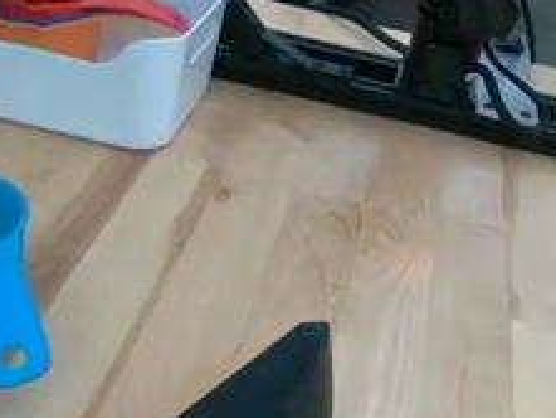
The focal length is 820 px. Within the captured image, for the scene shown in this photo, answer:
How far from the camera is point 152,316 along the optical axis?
1.335 feet

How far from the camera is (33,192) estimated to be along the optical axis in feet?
1.57

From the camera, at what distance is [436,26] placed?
58.8 centimetres

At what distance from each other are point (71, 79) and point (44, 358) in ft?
0.70

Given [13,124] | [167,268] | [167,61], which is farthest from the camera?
[13,124]

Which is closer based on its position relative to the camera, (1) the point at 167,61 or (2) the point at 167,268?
(2) the point at 167,268

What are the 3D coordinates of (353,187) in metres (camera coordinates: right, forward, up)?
(0.051, 0.529, 0.014)

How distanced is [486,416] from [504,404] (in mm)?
15

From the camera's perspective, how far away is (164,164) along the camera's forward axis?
51.9 centimetres

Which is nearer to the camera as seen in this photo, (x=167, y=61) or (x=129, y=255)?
(x=129, y=255)

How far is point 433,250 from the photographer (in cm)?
48.3

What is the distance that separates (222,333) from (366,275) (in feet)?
0.31

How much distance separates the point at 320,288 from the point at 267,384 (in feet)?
1.17

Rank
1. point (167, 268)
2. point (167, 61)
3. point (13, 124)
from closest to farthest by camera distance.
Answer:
1. point (167, 268)
2. point (167, 61)
3. point (13, 124)

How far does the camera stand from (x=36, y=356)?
1.120 feet

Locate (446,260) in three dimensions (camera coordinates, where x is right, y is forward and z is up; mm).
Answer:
(101, 475, -31)

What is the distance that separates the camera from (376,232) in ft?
1.61

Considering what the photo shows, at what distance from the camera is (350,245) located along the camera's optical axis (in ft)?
1.57

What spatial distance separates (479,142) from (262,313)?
266 millimetres

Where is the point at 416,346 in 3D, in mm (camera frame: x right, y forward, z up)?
(72, 412, -70)

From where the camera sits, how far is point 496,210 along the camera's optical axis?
1.738 ft

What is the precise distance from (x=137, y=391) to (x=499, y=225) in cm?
26.1
